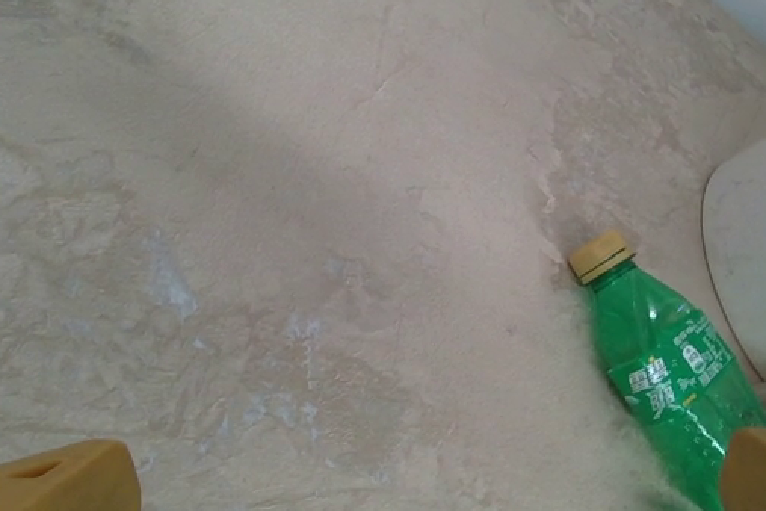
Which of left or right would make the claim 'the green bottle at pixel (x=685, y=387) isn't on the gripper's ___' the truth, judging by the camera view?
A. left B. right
A. left
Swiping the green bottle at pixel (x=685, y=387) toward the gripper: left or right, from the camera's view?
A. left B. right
A. left
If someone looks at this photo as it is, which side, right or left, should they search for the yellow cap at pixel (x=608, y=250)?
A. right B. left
A. right
